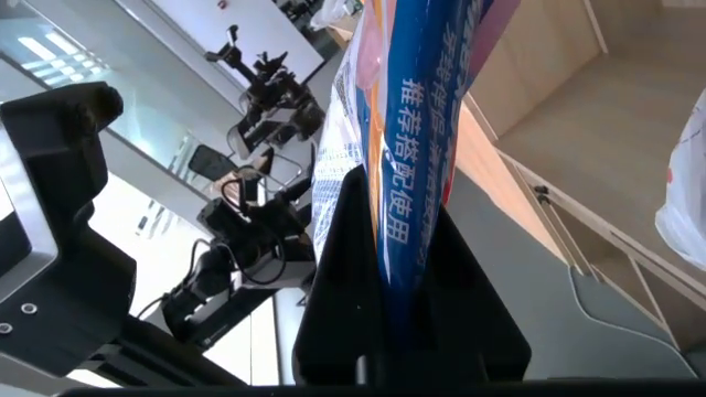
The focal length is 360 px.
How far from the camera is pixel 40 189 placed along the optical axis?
214 millimetres

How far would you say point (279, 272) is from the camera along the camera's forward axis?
0.61 m

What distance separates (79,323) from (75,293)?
0.086 feet

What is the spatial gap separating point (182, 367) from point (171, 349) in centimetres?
2.0

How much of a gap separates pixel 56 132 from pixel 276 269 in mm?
449

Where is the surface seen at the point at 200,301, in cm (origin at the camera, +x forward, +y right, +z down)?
(62.0, -25.7, 18.9)

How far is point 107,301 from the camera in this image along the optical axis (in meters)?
0.26

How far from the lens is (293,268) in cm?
61.9

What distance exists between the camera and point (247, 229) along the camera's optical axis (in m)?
0.62

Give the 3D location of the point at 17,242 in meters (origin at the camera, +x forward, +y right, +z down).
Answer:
(0.229, -0.215, 0.031)

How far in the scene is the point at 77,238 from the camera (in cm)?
24.9

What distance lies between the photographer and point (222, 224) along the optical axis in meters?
0.60

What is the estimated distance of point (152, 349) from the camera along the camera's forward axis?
11.85 inches

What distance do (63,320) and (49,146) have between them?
13.0 cm

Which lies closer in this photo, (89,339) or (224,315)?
(89,339)

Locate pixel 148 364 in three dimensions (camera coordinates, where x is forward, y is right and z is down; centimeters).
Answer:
(29.9, -16.9, 14.6)

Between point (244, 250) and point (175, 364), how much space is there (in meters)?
0.30

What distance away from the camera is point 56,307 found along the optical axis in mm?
243

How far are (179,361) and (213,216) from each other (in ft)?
1.00
